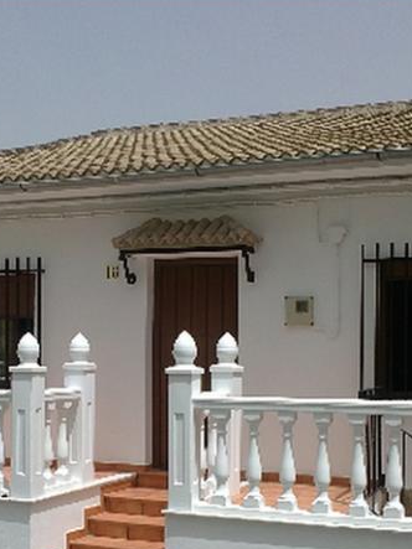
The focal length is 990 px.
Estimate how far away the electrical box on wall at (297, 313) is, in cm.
937.5
